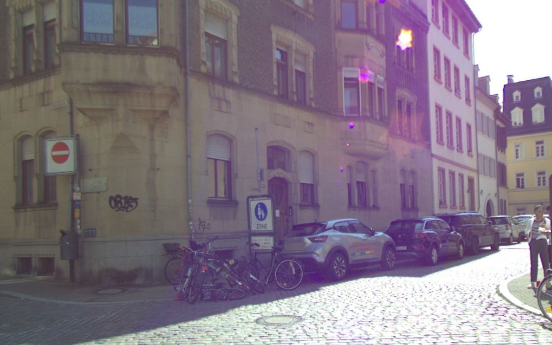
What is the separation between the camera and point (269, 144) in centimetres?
1517

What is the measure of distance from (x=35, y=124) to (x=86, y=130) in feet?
6.78

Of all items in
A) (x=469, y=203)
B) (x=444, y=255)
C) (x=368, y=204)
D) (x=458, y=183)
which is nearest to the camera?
(x=444, y=255)

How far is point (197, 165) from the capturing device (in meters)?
12.9

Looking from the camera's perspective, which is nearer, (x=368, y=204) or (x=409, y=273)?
(x=409, y=273)

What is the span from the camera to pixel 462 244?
16.2m

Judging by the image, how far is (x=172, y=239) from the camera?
12038 millimetres

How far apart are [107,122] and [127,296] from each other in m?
4.04

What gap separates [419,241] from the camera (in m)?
13.7

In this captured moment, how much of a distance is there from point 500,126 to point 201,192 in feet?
112

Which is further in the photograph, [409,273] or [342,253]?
[409,273]

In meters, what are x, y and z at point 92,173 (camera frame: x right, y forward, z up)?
(-4.41, 11.86, -0.05)

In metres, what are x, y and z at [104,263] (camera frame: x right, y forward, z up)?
(-3.99, 11.27, -2.09)

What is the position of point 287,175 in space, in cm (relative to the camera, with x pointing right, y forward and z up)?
(44, 1588, -10)

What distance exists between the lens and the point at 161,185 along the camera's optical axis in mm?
12000

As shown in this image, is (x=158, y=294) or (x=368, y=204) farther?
(x=368, y=204)

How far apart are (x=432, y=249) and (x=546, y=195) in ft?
112

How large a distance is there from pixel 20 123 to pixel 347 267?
9770 mm

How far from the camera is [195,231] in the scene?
12645 mm

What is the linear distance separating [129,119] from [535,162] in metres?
41.8

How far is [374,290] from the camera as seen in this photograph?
9486mm

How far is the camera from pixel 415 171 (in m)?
23.1

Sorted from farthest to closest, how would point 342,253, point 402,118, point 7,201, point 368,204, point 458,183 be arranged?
point 458,183
point 402,118
point 368,204
point 7,201
point 342,253
